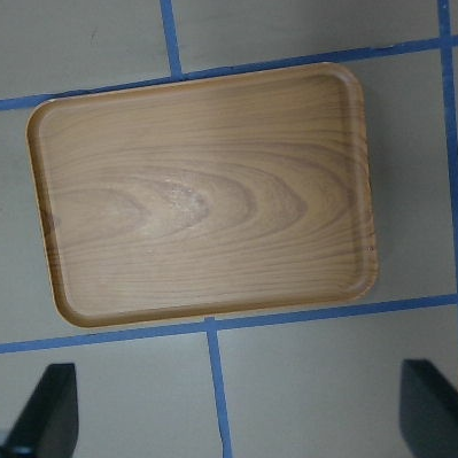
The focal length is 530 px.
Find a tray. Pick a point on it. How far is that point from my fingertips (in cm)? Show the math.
Where the fingertips would meet: at (234, 374), depth ≈ 16.0 cm
Tray: at (207, 196), depth ≈ 49.9 cm
Forward = object depth - fingertip depth = 49.9 - 16.0 = 33.9 cm
Right of the fingertips ≈ -0.1 cm
Down from the fingertips ≈ -4.4 cm
Straight-line distance = √(forward² + right² + down²) = √(33.9² + (-0.1)² + (-4.4)²) = 34.2 cm
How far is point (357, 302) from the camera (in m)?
0.51
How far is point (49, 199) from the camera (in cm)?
50.3
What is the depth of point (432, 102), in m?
0.48
